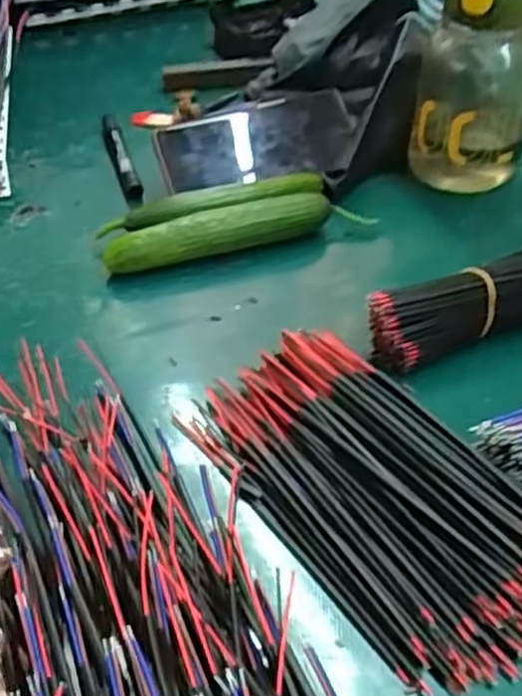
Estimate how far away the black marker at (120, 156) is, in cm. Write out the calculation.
Opposite edges: (103, 115), (139, 205)
Physical size parallel to the image plane ~ 8.4 cm
Apparent size = sqrt((139 - 103)**2 + (205 - 115)**2) = 97 px
Focal length ~ 740 px
Distance = focal length * physical size / apparent size = 740 * 8.4 / 97 = 64.1 cm
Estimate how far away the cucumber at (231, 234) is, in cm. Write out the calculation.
Opposite edges: (100, 258), (334, 207)
Physical size parallel to the image plane ~ 17.7 cm
Apparent size = sqrt((334 - 100)**2 + (258 - 207)**2) = 239 px
Distance = focal length * physical size / apparent size = 740 * 17.7 / 239 = 54.8 cm
